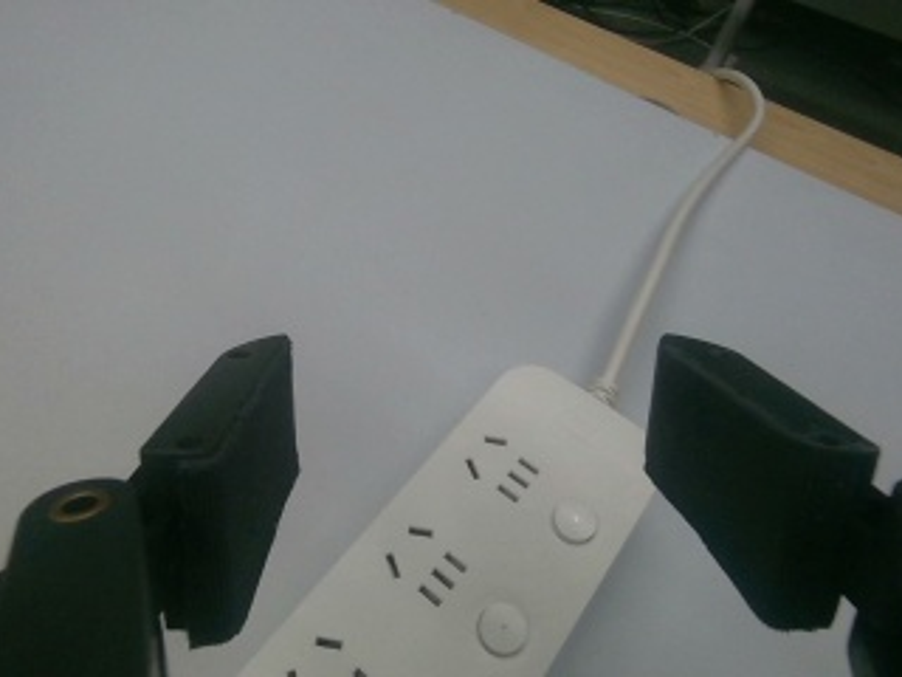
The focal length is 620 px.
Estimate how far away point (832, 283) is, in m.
0.315
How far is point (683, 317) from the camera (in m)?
0.293
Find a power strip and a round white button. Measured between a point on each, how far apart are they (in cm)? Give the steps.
Power strip: at (452, 593), depth ≈ 18.3 cm
Round white button: at (503, 630), depth ≈ 17.9 cm
Difference across the image ≈ 1.7 cm
Depth difference = 18.3 − 17.9 = 0.4 cm
Straight-line distance = √(difference across the image² + depth difference²) = √(1.7² + 0.4²) = 1.7 cm
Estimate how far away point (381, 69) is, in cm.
39.1
